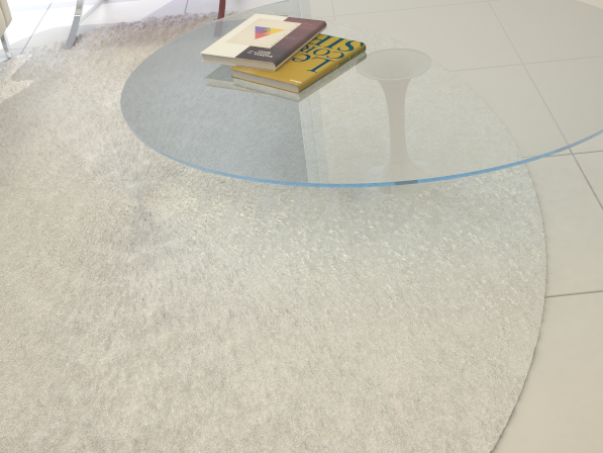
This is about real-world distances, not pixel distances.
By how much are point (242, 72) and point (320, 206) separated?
1.52 ft

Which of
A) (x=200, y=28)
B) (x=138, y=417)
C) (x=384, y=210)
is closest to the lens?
(x=138, y=417)

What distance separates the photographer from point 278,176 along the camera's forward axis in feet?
6.97

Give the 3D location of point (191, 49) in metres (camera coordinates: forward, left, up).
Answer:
(2.83, 0.34, 0.56)

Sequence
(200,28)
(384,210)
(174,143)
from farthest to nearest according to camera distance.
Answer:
(200,28) → (384,210) → (174,143)

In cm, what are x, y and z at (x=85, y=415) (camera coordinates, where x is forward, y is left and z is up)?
(211, 50, -44)

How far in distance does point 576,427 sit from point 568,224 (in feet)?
2.54

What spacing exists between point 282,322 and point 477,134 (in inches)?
26.9

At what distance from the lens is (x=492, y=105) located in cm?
231

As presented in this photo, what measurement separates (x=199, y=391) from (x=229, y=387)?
7cm

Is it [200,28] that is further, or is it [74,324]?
[200,28]

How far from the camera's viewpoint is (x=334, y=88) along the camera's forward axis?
249cm

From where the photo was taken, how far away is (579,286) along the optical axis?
2289mm

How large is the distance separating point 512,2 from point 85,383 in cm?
178

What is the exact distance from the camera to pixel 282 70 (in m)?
2.56

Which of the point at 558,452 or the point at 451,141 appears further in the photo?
the point at 451,141

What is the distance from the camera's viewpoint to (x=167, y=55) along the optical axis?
281 centimetres

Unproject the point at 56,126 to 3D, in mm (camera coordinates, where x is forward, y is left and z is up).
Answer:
(3384, 908, 369)

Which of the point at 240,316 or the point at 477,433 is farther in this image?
the point at 240,316

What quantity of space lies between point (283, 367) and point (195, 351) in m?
0.24

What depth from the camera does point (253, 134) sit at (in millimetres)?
2311

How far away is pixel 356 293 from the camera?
7.76ft

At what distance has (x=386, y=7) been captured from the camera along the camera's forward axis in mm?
2961
